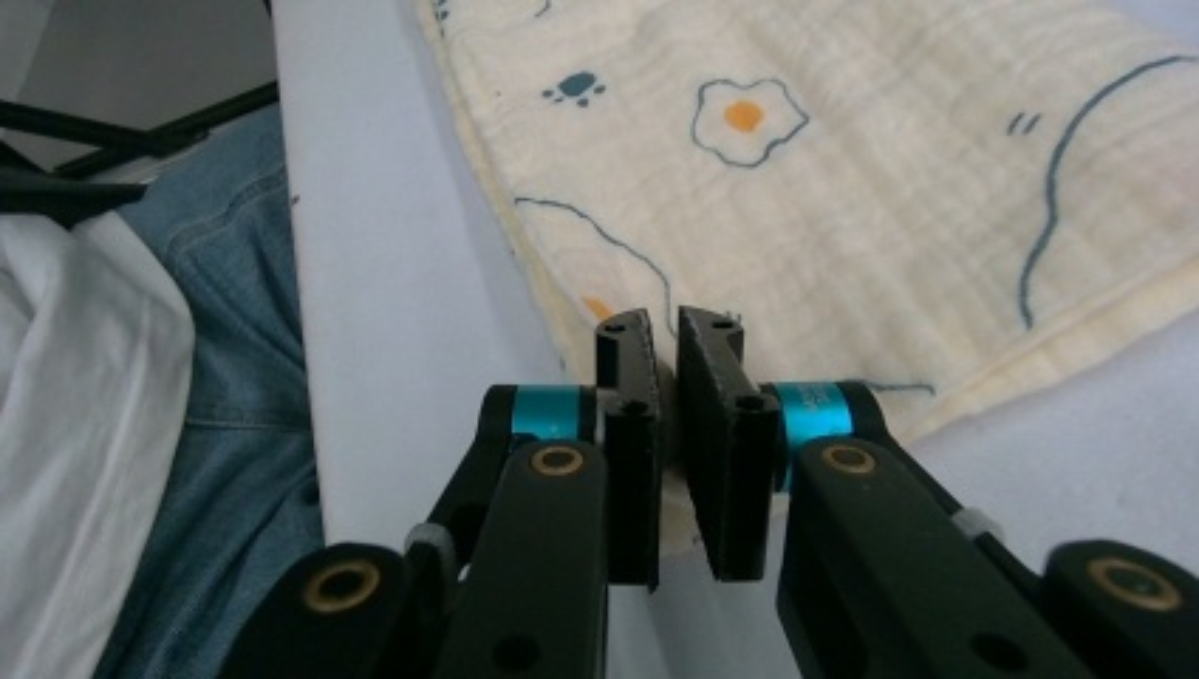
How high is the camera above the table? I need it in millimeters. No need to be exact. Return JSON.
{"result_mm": 114}
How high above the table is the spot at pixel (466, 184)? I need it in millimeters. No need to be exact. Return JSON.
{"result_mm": 0}
